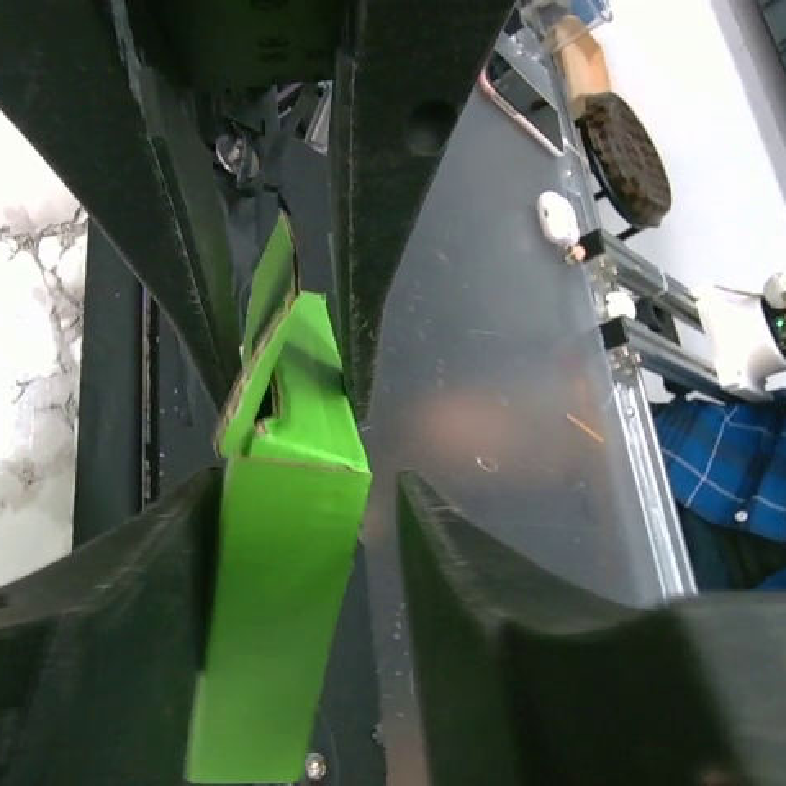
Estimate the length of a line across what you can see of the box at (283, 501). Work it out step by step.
Real size ~ 2.6 cm
Edges: (222, 495), (364, 509)
Size in pixels = sqrt((364 - 222)**2 + (509 - 495)**2) = 143 px
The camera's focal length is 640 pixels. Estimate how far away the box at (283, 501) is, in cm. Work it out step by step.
Depth = focal length * real size / size in pixels = 640 * 2.6 / 143 = 11.6 cm
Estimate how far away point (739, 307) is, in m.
0.822
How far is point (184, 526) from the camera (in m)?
0.109
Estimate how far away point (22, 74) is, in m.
0.080
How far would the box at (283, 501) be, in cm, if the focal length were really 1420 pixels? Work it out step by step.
Depth = focal length * real size / size in pixels = 1420 * 2.6 / 143 = 25.8 cm
